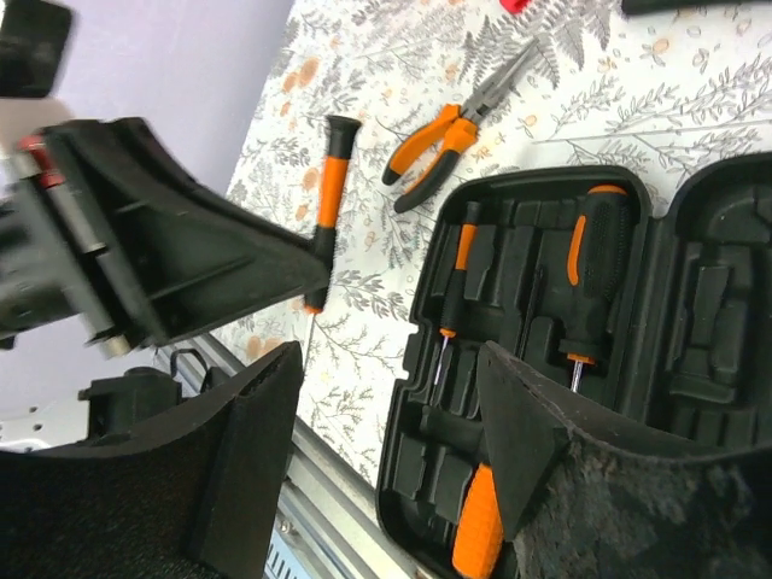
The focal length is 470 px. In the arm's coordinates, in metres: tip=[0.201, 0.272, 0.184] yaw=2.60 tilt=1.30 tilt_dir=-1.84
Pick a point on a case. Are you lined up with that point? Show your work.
Case: at (684, 370)
Spot straight below the gripper: (603, 397)
Error right in the picture ≈ 0.047 m
Error up in the picture ≈ 0.006 m
Picture right, in the arm's axes = (cos(yaw), sin(yaw)) = (cos(2.60), sin(2.60)) = (-0.857, 0.516)
Picture up, in the arm's axes = (-sin(yaw), cos(yaw)) = (-0.516, -0.857)
Move = error right · picture right + error up · picture up = 0.047 · (-0.857, 0.516) + 0.006 · (-0.516, -0.857) = (-0.043, 0.019) m
Target = tip + move = (0.201, 0.272) + (-0.043, 0.019) = (0.158, 0.291) m
Length of the move = √((-0.043)² + 0.019²) = 0.047 m
Lined up (within 0.02 m)? 0.047 ≥ 0.02, so no
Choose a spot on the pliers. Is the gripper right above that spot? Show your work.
Pliers: at (456, 123)
Spot straight below the gripper: (603, 397)
Error right in the picture ≈ -0.073 m
Error up in the picture ≈ 0.211 m
Picture right, in the arm's axes = (cos(yaw), sin(yaw)) = (cos(2.60), sin(2.60)) = (-0.857, 0.516)
Picture up, in the arm's axes = (-sin(yaw), cos(yaw)) = (-0.516, -0.857)
Move = error right · picture right + error up · picture up = -0.073 · (-0.857, 0.516) + 0.211 · (-0.516, -0.857) = (-0.046, -0.218) m
Target = tip + move = (0.201, 0.272) + (-0.046, -0.218) = (0.155, 0.054) m
Length of the move = √((-0.046)² + (-0.218)²) = 0.223 m
Lined up (within 0.02 m)? 0.223 ≥ 0.02, so no
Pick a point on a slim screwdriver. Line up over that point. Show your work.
Slim screwdriver: at (454, 294)
Spot straight below the gripper: (603, 397)
Error right in the picture ≈ -0.080 m
Error up in the picture ≈ 0.072 m
Picture right, in the arm's axes = (cos(yaw), sin(yaw)) = (cos(2.60), sin(2.60)) = (-0.857, 0.516)
Picture up, in the arm's axes = (-sin(yaw), cos(yaw)) = (-0.516, -0.857)
Move = error right · picture right + error up · picture up = -0.080 · (-0.857, 0.516) + 0.072 · (-0.516, -0.857) = (0.031, -0.103) m
Target = tip + move = (0.201, 0.272) + (0.031, -0.103) = (0.232, 0.169) m
Length of the move = √(0.031² + (-0.103)²) = 0.108 m
Lined up to begin with (within 0.02 m)? 0.108 ≥ 0.02, so no
